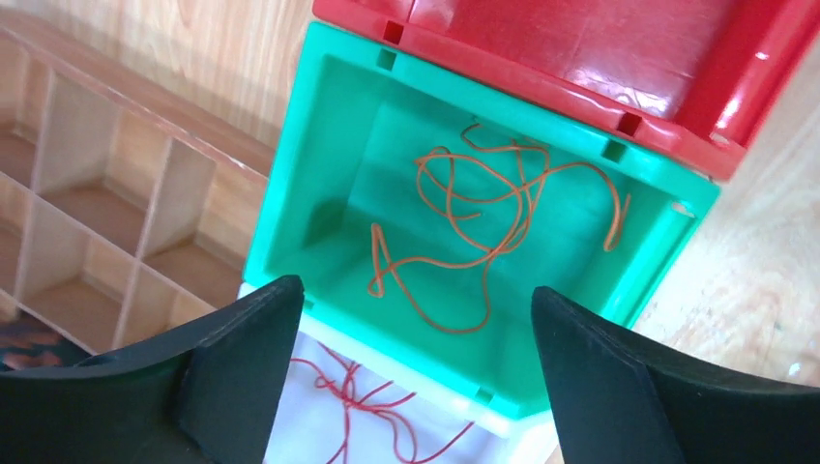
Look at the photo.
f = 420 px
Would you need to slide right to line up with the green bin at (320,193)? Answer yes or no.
no
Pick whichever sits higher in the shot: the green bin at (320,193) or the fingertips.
The green bin at (320,193) is higher in the shot.
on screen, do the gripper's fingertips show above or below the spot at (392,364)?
In the picture, the gripper's fingertips are above the spot at (392,364).
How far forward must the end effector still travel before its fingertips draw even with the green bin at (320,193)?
The green bin at (320,193): 71mm.
